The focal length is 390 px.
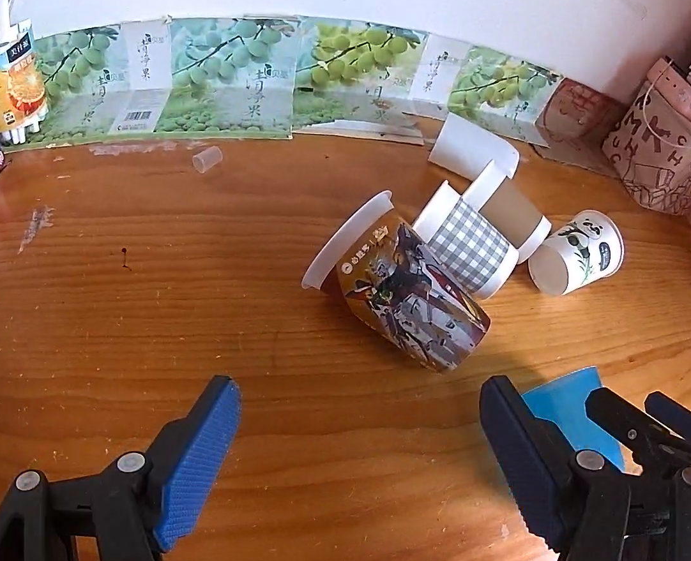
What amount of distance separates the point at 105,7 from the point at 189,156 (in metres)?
0.226

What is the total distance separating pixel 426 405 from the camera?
0.866ft

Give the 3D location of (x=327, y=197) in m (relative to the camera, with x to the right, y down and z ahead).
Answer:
(-0.016, -0.076, 0.354)

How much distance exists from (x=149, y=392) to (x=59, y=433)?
3.04 inches

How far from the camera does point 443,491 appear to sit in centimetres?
23.1

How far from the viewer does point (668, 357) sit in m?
0.333

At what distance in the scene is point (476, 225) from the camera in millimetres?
284

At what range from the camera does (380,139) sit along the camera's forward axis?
41.8 cm

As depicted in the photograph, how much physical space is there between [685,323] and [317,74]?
578 mm

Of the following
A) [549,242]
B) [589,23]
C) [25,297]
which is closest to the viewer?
[25,297]

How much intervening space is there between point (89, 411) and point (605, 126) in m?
0.769

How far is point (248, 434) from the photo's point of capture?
0.231 meters

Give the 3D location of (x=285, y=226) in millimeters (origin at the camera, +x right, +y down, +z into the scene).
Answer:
(-50, -45, 327)

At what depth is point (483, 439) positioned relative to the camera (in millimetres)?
256

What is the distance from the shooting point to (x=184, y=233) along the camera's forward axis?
304 millimetres

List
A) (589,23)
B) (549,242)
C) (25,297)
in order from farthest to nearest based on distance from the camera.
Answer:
(589,23) > (549,242) > (25,297)

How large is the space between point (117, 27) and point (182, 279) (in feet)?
1.066

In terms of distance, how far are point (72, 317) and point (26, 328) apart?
46mm

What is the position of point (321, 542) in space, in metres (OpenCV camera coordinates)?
(-0.016, 0.161, 0.202)

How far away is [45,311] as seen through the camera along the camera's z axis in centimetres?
24.2

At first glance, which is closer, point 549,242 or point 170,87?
point 549,242

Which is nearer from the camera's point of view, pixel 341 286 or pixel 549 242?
pixel 341 286

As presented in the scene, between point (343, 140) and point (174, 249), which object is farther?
point (343, 140)
